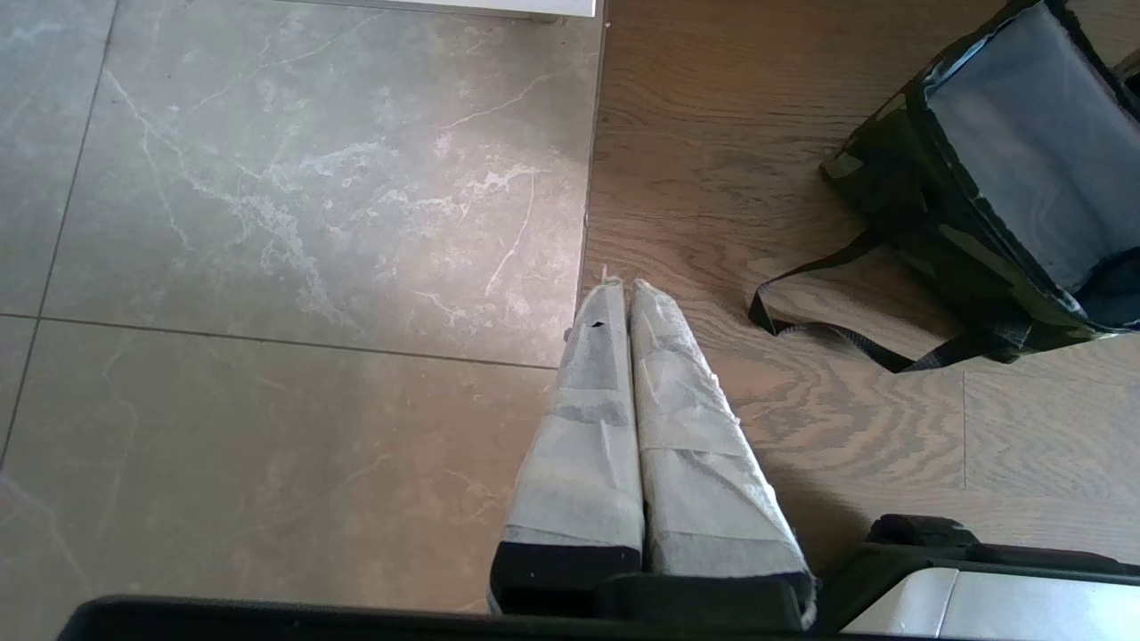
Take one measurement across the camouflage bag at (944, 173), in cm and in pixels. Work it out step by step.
True size ≈ 30.3 cm
Endpoints: (944, 51), (944, 365)
Size in the image = 365 − 51 = 314 px
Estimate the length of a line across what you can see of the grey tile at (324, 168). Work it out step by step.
True size ≈ 59.5 cm
Endpoints: (86, 146), (585, 194)
Size in the image = √((585 − 86)² + (194 − 146)²) = 501 px
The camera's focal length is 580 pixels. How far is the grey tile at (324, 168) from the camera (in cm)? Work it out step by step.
Depth = focal length × true size ÷ size in the image = 580 × 59.5 ÷ 501 = 68.9 cm
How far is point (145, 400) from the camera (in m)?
0.626
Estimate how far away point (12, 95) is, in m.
0.689
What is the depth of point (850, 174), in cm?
63.0
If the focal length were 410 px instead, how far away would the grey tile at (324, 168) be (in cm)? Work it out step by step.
Depth = focal length × true size ÷ size in the image = 410 × 59.5 ÷ 501 = 48.7 cm
